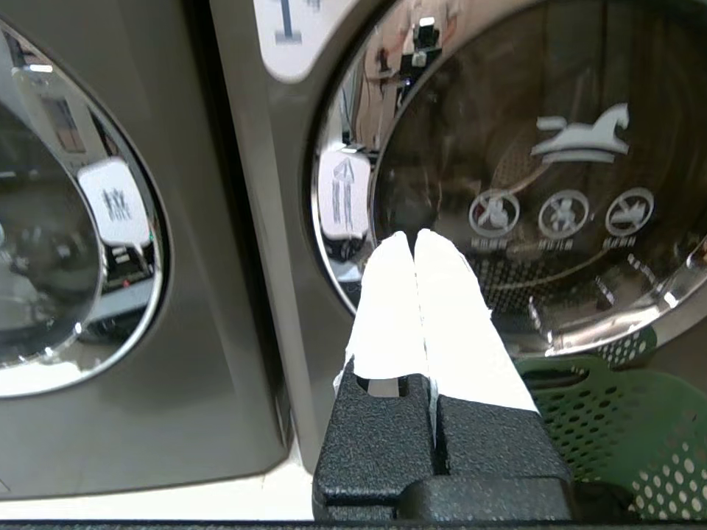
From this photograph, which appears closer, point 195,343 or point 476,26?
point 476,26

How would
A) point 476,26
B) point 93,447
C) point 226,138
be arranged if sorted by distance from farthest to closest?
point 93,447
point 226,138
point 476,26

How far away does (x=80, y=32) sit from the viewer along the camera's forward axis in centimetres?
41.2

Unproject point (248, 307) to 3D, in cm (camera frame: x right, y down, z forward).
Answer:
(-13.9, 5.6, 64.0)

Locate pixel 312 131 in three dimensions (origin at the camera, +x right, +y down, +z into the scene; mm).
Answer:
(-38, -123, 441)

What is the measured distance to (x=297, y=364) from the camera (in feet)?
2.145

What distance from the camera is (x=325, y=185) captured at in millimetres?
469

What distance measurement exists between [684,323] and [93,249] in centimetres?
71.2

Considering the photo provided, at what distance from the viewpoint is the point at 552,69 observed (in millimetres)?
416

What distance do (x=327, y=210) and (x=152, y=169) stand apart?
7.23 inches

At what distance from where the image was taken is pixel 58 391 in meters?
0.663

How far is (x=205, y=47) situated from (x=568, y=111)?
34.9 centimetres

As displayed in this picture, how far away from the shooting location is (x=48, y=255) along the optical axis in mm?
551

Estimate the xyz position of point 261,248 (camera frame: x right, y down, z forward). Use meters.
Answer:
(-0.105, -0.019, 0.550)

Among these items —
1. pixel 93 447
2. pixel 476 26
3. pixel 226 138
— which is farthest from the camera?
pixel 93 447

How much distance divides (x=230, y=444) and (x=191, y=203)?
442 millimetres

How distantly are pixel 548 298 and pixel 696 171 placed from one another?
20.6cm

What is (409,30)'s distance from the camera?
387mm

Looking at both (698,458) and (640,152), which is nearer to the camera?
(640,152)

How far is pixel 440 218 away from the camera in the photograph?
499 millimetres

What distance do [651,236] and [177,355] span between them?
60.6 centimetres

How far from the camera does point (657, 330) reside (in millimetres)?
577

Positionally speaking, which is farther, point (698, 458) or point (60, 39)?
point (698, 458)
